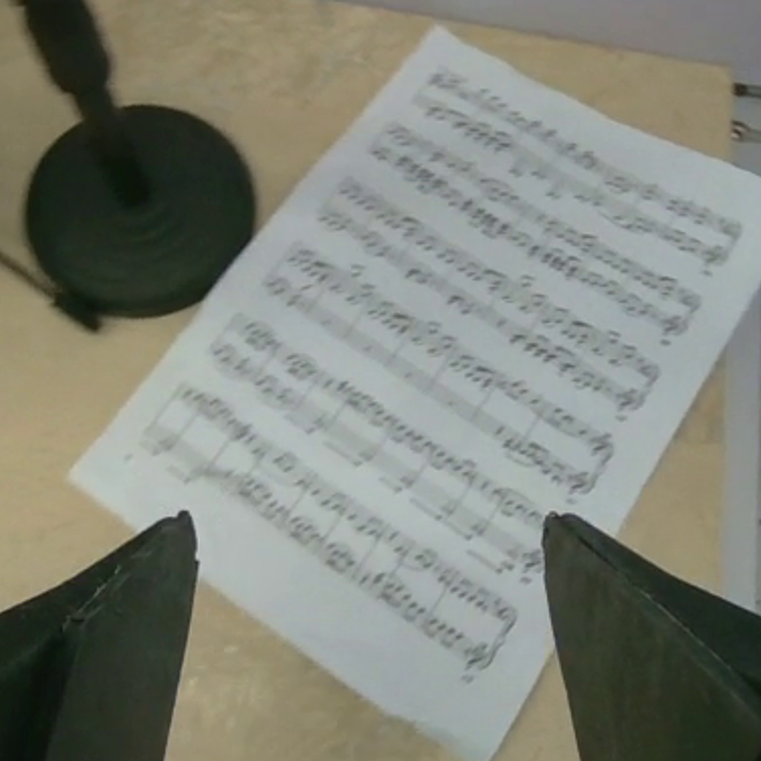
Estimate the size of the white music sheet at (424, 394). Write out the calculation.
Real size ≈ 29.6 cm
Edge pixels: (273, 628), (605, 117)
Apparent size = √((605 − 273)² + (628 − 117)²) = 609 px
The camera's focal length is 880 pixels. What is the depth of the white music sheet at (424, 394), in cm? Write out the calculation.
Depth = focal length × real size / apparent size = 880 × 29.6 / 609 = 42.8 cm
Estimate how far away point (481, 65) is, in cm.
46.4
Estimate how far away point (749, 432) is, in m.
0.412
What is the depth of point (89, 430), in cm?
38.6
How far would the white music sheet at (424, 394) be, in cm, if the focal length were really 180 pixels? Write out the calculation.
Depth = focal length × real size / apparent size = 180 × 29.6 / 609 = 8.7 cm
